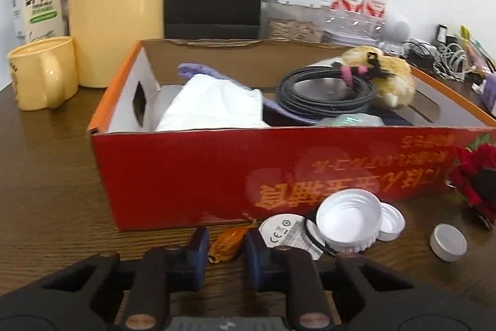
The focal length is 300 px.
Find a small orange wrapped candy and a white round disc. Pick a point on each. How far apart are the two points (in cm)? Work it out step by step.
Small orange wrapped candy: pixel (229, 240), depth ~ 16.2 cm
White round disc: pixel (282, 230), depth ~ 17.1 cm
Gap across the image ~ 3.2 cm
Depth gap = 17.1 - 16.2 = 0.9 cm
Distance = sqrt(gap across the image**2 + depth gap**2) = sqrt(3.2**2 + 0.9**2) = 3.3 cm
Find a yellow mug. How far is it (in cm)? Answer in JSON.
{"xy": [43, 75], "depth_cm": 27.3}
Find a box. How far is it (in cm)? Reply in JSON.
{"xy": [270, 167], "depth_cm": 15.9}
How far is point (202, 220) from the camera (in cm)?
17.7
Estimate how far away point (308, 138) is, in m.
0.15
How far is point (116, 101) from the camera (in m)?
0.18
